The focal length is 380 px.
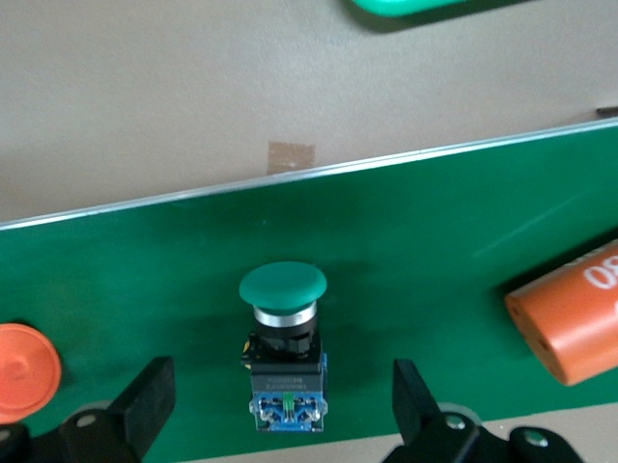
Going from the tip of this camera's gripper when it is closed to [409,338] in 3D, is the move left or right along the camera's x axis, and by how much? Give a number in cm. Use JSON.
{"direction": "right", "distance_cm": 6.1}

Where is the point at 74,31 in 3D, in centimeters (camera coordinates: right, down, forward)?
(-13.8, -11.8, 21.6)

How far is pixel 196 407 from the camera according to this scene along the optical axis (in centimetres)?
19.9

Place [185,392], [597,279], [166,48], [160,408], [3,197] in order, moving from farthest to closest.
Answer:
1. [3,197]
2. [166,48]
3. [185,392]
4. [597,279]
5. [160,408]

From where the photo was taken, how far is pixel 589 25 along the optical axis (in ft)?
0.697

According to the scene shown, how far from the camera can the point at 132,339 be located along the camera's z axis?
18.9 cm

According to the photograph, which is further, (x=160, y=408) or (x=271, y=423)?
(x=271, y=423)

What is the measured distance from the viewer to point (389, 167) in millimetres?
168

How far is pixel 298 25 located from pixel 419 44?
0.232 feet

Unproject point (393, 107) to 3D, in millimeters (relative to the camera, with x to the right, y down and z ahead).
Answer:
(50, -76, 225)

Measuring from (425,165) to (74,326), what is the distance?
0.189 meters

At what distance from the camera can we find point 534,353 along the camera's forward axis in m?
0.179

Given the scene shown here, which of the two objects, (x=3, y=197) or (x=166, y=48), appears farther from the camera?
(x=3, y=197)

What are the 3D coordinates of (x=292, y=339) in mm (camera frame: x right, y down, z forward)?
(-8, 46, 163)

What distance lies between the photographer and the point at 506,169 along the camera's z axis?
0.168 m

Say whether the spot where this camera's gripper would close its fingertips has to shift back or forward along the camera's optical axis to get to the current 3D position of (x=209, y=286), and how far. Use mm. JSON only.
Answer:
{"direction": "forward", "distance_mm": 19}

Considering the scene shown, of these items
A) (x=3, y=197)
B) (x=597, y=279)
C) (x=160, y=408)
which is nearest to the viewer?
(x=160, y=408)

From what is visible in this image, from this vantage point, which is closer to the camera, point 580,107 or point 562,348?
point 562,348

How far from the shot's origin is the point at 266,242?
17.7 centimetres

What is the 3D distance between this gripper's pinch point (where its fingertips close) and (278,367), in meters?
0.004

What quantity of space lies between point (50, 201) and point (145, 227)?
0.385 ft

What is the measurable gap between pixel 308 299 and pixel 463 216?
8.2cm

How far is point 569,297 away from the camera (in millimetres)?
158

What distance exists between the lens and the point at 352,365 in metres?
0.193

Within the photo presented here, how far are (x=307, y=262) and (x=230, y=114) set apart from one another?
0.361ft

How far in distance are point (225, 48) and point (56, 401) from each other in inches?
8.57

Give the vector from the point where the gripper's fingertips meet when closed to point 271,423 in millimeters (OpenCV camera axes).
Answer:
(-8, 30, 10)
